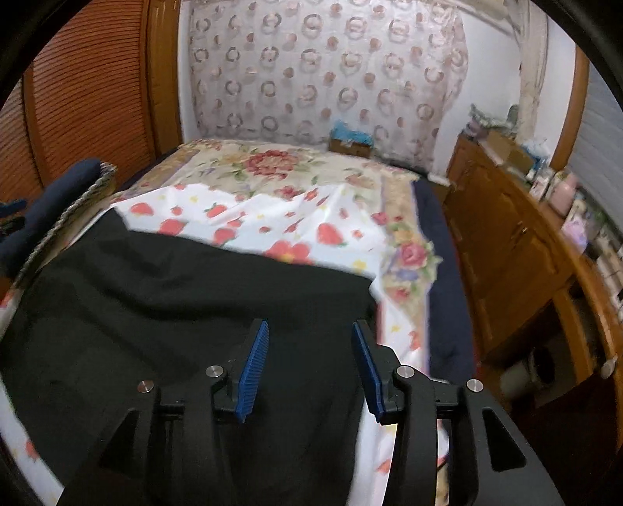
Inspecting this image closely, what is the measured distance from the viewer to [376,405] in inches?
2.58

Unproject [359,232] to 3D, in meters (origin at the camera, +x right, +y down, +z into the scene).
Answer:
(0.117, -0.082, 0.599)

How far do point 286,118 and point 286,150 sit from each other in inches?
29.02

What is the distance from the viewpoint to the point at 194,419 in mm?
50

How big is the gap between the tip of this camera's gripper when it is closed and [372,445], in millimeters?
128

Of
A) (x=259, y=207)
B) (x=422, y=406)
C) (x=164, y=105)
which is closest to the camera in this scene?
(x=422, y=406)

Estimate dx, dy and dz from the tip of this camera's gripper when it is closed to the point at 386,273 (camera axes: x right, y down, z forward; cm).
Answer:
(20.4, -1.5, 52.7)

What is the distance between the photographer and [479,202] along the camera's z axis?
4.040 ft

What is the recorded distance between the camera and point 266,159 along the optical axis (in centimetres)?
111.2

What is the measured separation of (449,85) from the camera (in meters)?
1.210

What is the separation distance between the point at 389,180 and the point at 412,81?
1.021 m

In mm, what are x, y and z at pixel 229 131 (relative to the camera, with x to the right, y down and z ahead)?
(-751, -1196, 1833)

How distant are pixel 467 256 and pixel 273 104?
1.841 meters

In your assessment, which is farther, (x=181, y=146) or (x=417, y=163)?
(x=417, y=163)

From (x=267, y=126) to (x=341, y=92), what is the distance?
0.677m

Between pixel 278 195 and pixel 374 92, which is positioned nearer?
pixel 278 195

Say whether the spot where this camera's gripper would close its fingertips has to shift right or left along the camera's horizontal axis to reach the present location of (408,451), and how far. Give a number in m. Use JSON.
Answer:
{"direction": "right", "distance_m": 0.022}

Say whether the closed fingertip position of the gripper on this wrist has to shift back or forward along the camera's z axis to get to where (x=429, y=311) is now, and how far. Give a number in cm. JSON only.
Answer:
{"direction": "forward", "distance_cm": 45.8}

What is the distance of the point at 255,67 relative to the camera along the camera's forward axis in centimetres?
138.2

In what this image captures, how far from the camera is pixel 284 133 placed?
70.80 inches

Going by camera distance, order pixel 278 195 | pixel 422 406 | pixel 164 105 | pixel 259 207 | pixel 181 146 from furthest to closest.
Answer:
pixel 164 105
pixel 181 146
pixel 278 195
pixel 259 207
pixel 422 406

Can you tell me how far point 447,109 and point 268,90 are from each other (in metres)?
1.417

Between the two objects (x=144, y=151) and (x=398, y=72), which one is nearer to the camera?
(x=144, y=151)

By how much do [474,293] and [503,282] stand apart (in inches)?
10.83

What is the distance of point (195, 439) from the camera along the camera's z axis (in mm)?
44

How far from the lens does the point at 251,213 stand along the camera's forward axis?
0.703 metres

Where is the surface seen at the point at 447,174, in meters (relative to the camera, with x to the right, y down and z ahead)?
(1.143, -0.778, 1.729)
